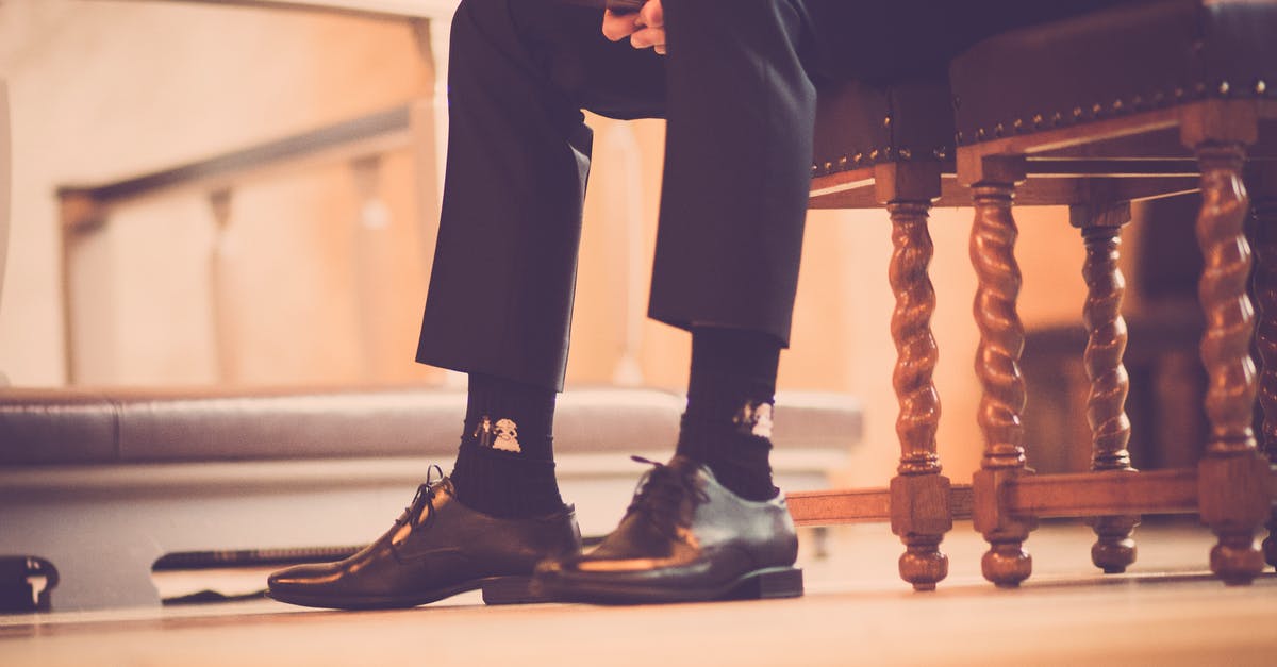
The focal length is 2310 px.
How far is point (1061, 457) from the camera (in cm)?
493.6
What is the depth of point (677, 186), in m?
1.867
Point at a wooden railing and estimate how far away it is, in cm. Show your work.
Location: (224, 185)
Endpoints: (63, 265), (430, 124)
Apparent size = √((430 − 63)² + (265 − 124)²) = 393 px
Actual size ≈ 73.1 cm
Depth = focal length × actual size ÷ apparent size = 2310 × 73.1 ÷ 393 = 429.7 cm
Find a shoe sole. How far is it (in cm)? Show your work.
Location: (416, 599)
Endpoints: (268, 597), (549, 597)
Apparent size = 549 − 268 = 281 px
Actual size ≈ 24.7 cm
Depth = focal length × actual size ÷ apparent size = 2310 × 24.7 ÷ 281 = 203.0 cm
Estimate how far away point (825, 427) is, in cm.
349.6
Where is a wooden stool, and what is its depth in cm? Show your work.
Location: (908, 185)
Endpoints: (885, 89), (915, 588)
Apparent size = √((915 − 885)² + (588 − 89)²) = 500 px
Actual size ≈ 47.9 cm
Depth = focal length × actual size ÷ apparent size = 2310 × 47.9 ÷ 500 = 221.3 cm
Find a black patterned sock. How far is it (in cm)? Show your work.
Location: (732, 407)
Endpoints: (728, 329), (736, 495)
Apparent size = √((736 − 728)² + (495 − 329)²) = 166 px
Actual size ≈ 13.6 cm
Depth = focal length × actual size ÷ apparent size = 2310 × 13.6 ÷ 166 = 189.3 cm
